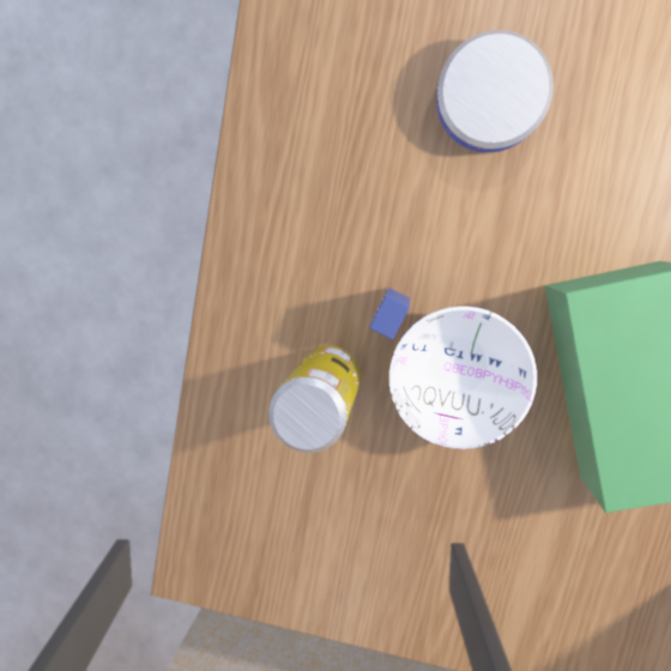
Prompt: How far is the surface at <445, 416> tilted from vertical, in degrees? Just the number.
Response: 42

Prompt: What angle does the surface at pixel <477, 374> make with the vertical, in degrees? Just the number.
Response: 89

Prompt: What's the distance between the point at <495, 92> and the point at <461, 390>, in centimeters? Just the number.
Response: 23.8

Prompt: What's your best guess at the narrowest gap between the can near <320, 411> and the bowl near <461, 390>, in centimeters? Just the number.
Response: 2.7

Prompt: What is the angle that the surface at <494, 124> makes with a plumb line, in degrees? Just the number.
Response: 90

